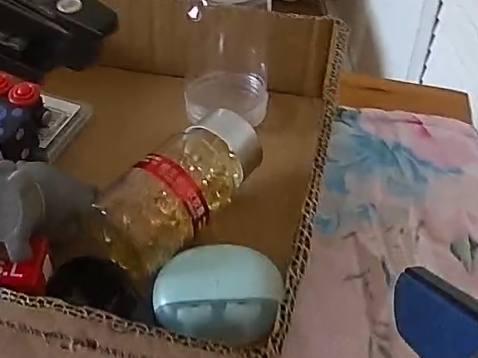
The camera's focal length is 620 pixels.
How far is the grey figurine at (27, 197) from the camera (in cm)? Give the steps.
Actual size ≈ 4.4 cm
Edge pixels: (26, 258), (29, 162)
Size in the image = √((29 - 26)² + (258 - 162)²) = 96 px
Distance from the camera = focal length × actual size / size in the image = 620 × 4.4 / 96 = 28.4 cm
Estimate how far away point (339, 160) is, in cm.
38.2
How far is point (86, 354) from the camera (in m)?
0.223
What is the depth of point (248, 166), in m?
0.322
